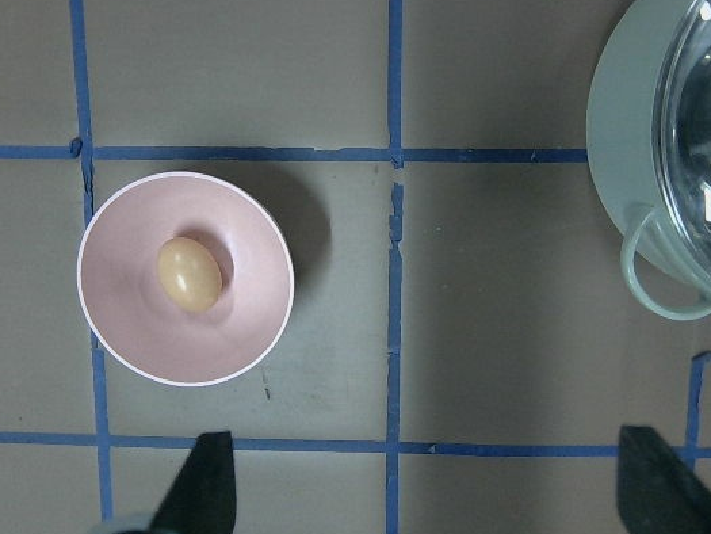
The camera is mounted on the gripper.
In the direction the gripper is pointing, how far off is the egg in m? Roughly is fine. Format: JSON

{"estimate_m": 0.30}

